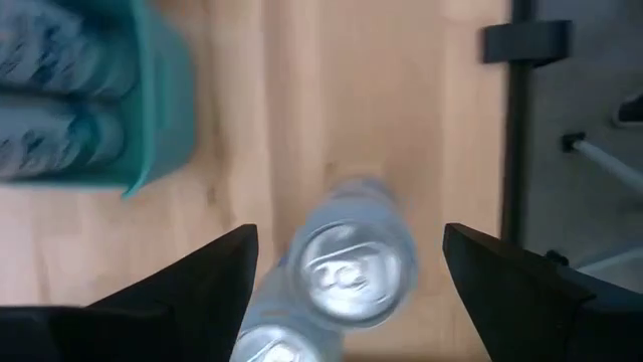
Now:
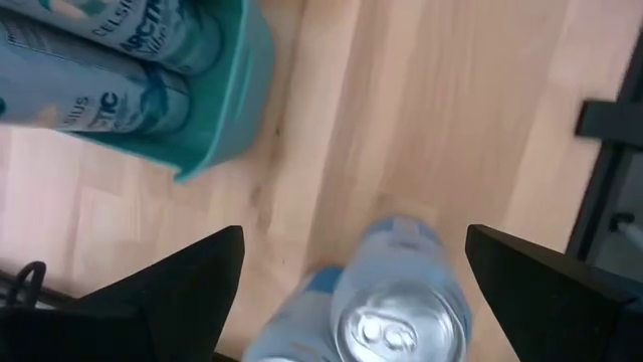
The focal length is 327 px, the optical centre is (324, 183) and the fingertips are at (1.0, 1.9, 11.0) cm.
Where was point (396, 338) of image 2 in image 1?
[348, 277]
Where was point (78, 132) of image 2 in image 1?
[13, 178]
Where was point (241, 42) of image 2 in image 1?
[148, 52]
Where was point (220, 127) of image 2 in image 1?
[150, 138]
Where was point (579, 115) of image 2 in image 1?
[482, 44]
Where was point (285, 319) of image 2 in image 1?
[258, 293]
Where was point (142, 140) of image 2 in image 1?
[81, 171]
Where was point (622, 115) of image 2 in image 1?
[519, 34]
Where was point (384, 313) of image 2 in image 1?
[332, 257]
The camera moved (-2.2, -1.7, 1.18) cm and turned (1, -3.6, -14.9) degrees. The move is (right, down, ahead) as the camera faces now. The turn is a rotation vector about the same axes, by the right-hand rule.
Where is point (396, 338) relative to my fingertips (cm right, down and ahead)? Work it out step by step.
Same point in image 1: (348, 277)
Lens distortion: small
Corrected for the turn = (348, 277) rotated by (-1, 3.6, 14.9) degrees = (343, 289)
Shift in x = 343 - 396 = -53 px
Pixels from centre = 343 - 324 = 19 px
Depth = (focal length × move right - pixels from centre × move ahead) / shift = (327 × (-2.2) - 19 × 1.18) / (-53) = (-719.4 - 22.42) / (-53) = -741.82 / (-53) = 14.0 cm
Right of the camera = (x - centre x) × depth / focal length = (396 - 324) × 14.0 / 327 = 3.1 cm
Down from the camera = (y - centre y) × depth / focal length = (338 - 183) × 14.0 / 327 = 6.6 cm
Offset = (right, down, depth) - fingertips = (3.1, 6.6, 14.0) - (1.0, 1.9, 11.0) = (2.1, 4.7, 3.0) cm
Between the fingers? no
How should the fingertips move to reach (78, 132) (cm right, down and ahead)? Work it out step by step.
Same point in image 1: (13, 178)
Lens distortion: small
Corrected for the turn = (13, 178) rotated by (-1, 3.6, 14.9) degrees = (61, 111)
Shift in y = 111 - 132 = -21 px
Pixels from centre = 111 - 183 = -72 px
Depth = (focal length × move down - pixels from centre × move ahead) / shift = (327 × (-1.7) - (-72) × 1.18) / (-21) = (-555.9 - (-84.96)) / (-21) = -470.94 / (-21) = 22.4 cm
Right of the camera ≈ -17.1 cm
Down from the camera ≈ -3.6 cm
Offset = (right, down, depth) - fingertips = (-17.1, -3.6, 22.4) - (1.0, 1.9, 11.0) = (-18.1, -5.5, 11.4) cm
Between the fingers? no
